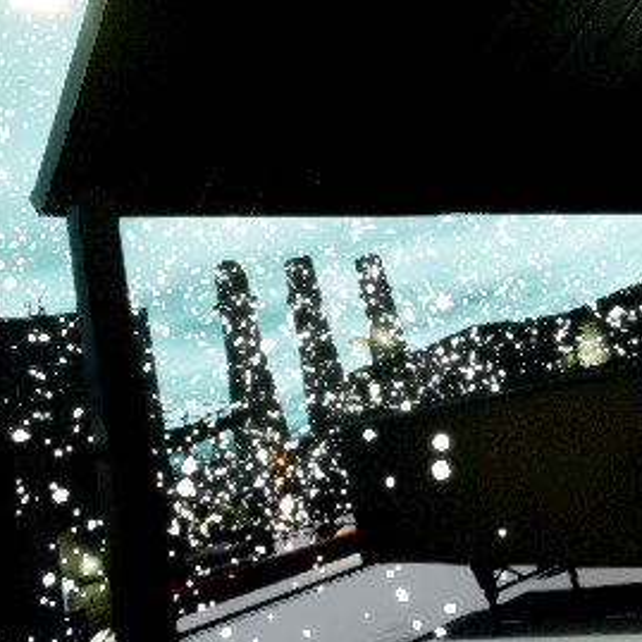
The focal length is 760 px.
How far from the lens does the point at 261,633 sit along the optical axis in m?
24.8

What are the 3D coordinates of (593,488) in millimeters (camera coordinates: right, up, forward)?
(4194, -2463, 11820)

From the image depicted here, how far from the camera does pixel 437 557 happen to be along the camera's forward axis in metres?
14.9

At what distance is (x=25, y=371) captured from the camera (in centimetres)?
4090

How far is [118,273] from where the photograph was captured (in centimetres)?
525

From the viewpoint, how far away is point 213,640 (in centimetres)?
2636

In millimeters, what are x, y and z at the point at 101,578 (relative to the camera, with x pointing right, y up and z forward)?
(-9936, -11564, 40270)

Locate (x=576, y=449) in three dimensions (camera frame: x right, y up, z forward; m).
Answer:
(4.02, -1.93, 12.00)

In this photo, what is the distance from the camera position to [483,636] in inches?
565

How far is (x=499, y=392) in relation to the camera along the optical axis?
1320 cm

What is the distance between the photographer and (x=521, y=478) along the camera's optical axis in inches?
512

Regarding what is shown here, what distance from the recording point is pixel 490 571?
46.1 ft
